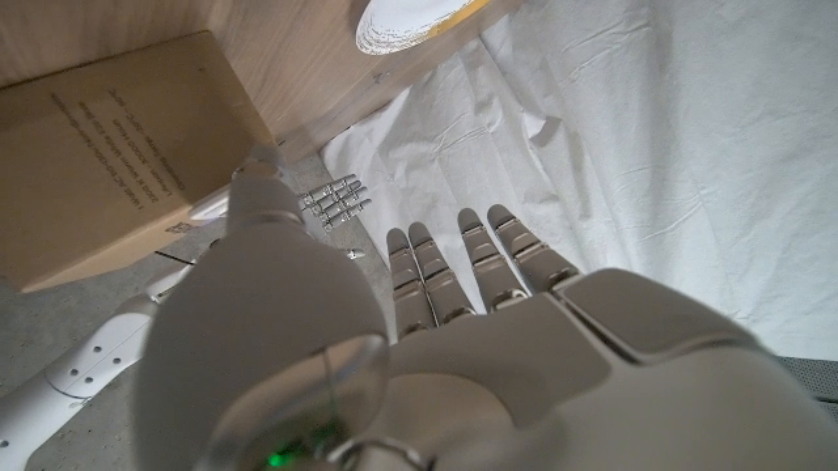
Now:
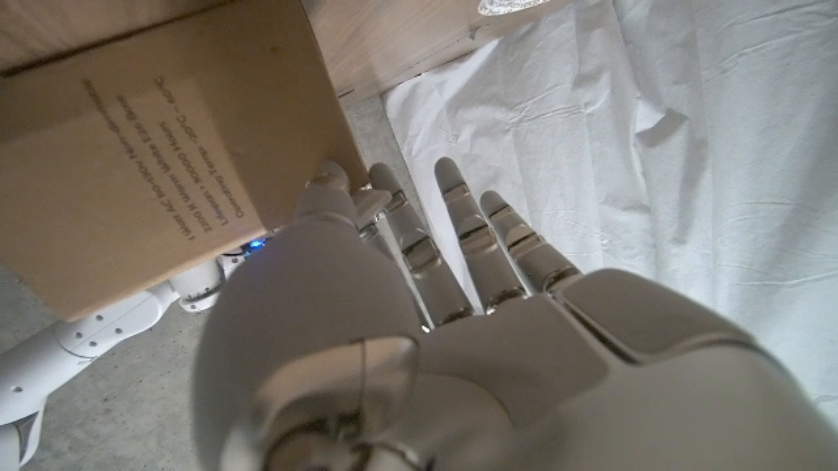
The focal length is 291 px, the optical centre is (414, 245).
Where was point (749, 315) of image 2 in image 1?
[655, 264]
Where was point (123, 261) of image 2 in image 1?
[84, 228]
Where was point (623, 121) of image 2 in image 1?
[517, 131]
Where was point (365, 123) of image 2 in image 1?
[307, 179]
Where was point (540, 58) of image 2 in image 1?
[444, 96]
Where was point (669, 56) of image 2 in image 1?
[534, 78]
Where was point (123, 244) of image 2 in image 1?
[83, 214]
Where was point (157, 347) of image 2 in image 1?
[99, 451]
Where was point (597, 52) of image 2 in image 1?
[485, 84]
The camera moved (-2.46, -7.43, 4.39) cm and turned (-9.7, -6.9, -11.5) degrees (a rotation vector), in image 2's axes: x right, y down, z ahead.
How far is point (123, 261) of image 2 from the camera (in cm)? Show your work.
Match in image 1: (84, 228)
Lens distortion: small
Without the rotation = (84, 228) rotated by (9.7, 6.9, 11.5) degrees = (157, 125)
Disparity in y = 125 - 261 = -136 px
Pixels from centre = 125 - 245 = -120 px
Depth = (focal length · move down - pixels from centre · move ahead) / disparity = (291 · (-7.43) - (-120) · 4.39) / (-136) = (-2162.13 - (-526.8)) / (-136) = -1635.33 / (-136) = 12.0 cm
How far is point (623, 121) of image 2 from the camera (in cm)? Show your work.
Match in image 1: (517, 131)
Lens distortion: small, but non-square pixels can throw off triangulation
Depth ≈ 57.0 cm
